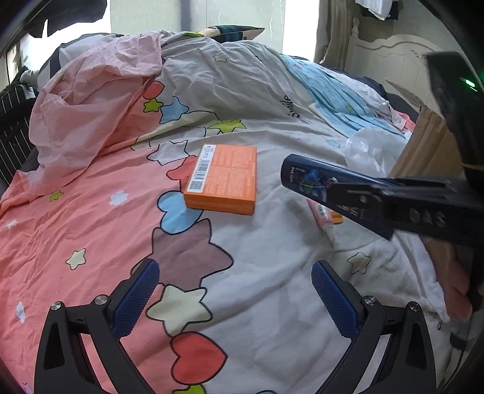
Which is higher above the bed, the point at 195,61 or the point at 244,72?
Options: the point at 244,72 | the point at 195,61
the point at 195,61
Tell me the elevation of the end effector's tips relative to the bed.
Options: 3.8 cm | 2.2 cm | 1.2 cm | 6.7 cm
3.8 cm
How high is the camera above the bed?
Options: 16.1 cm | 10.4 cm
16.1 cm
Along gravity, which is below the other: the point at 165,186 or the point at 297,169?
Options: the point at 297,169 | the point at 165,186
the point at 165,186
